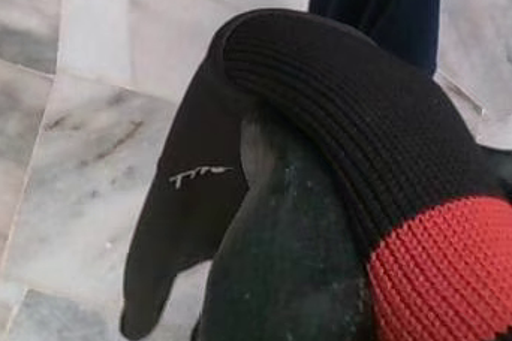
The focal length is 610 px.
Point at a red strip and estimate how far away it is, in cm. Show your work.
Position in the image: (461, 275)
Opposite edges: (411, 220), (497, 335)
Size in the image = sqrt((497 - 411)^2 + (335 - 220)^2) = 144 px
True size ≈ 1.6 cm
Depth = focal length * true size / size in the image = 610 * 1.6 / 144 = 6.8 cm
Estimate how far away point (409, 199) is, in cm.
6.7
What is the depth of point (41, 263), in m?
0.83
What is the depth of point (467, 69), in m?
1.04
